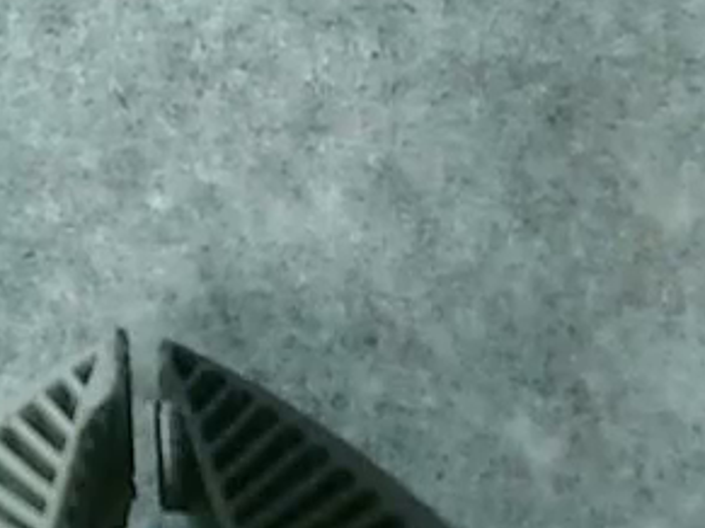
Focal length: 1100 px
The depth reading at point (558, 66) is 0.178 m.
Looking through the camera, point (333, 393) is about 0.168 m away.
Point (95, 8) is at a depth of 0.164 m.
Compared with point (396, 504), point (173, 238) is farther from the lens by 0.066 m.
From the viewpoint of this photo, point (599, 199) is 0.177 m away.
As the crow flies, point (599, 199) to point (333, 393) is 0.052 m.
